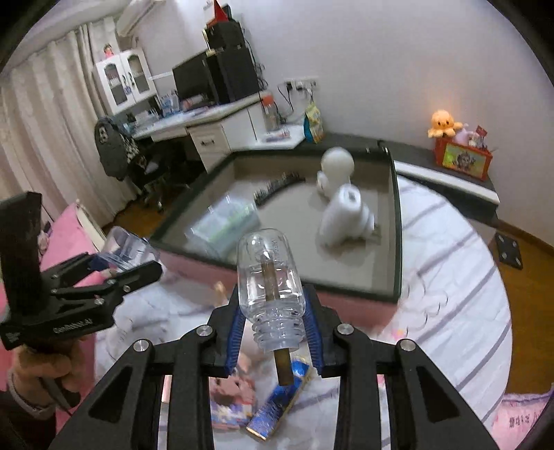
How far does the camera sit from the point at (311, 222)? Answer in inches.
10.7 in
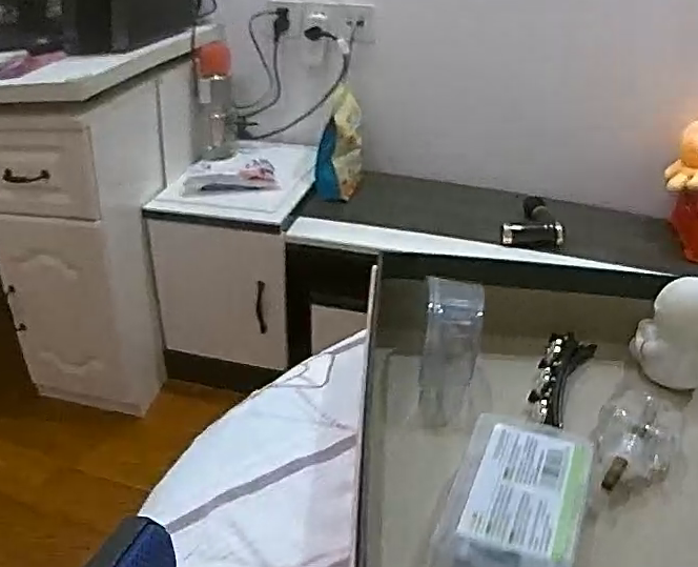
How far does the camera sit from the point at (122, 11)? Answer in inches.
44.2 in
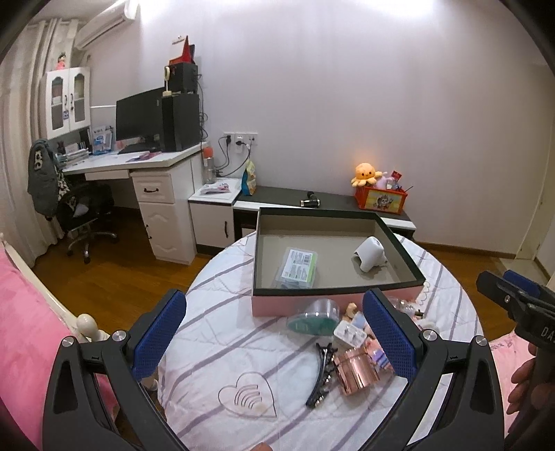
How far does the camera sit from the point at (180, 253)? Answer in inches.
52.3 in
